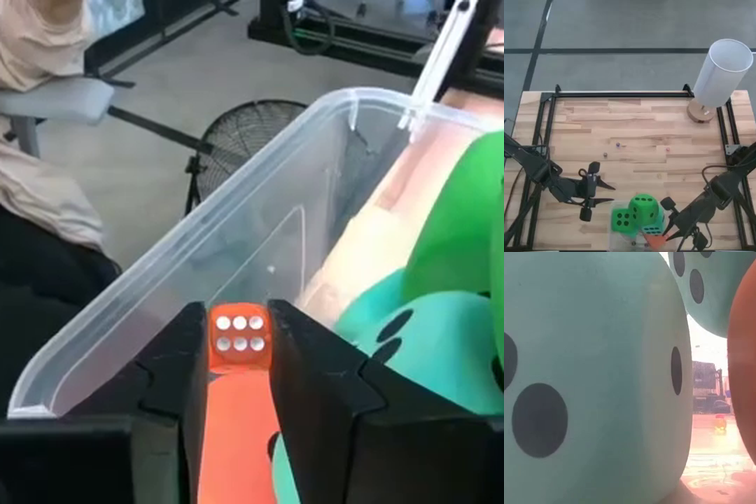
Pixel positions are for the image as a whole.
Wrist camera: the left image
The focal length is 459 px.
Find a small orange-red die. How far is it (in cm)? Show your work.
Location: (238, 334)
Edges: (240, 303), (240, 369)
Size in pixels = 369 - 303 = 66 px
Real size ≈ 1.4 cm
Distance = focal length * real size / size in pixels = 459 * 1.4 / 66 = 9.7 cm
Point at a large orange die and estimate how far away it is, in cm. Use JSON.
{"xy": [230, 434], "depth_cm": 19.6}
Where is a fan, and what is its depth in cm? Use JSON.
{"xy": [245, 133], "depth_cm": 113.9}
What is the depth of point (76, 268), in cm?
67.4
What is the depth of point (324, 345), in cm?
8.0
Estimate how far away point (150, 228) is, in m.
1.534
